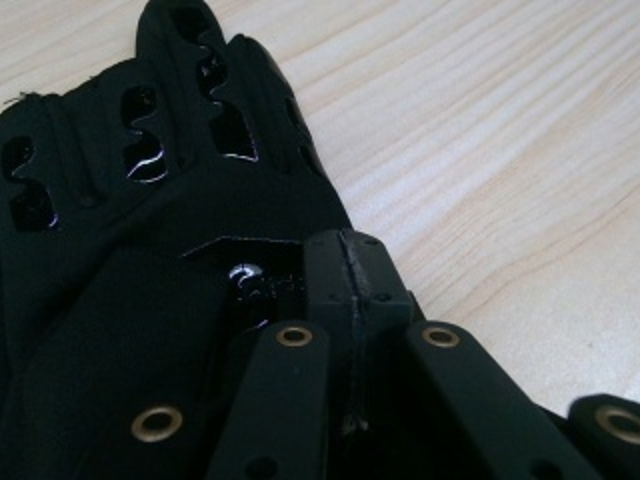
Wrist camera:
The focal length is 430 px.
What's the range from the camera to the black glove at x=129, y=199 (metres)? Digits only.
0.110
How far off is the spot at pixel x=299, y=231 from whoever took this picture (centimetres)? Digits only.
9.7
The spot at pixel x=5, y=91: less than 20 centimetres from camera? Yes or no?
Yes
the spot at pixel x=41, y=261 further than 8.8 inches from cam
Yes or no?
No
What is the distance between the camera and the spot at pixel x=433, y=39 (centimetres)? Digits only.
16.0
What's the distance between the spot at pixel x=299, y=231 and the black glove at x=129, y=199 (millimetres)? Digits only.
47
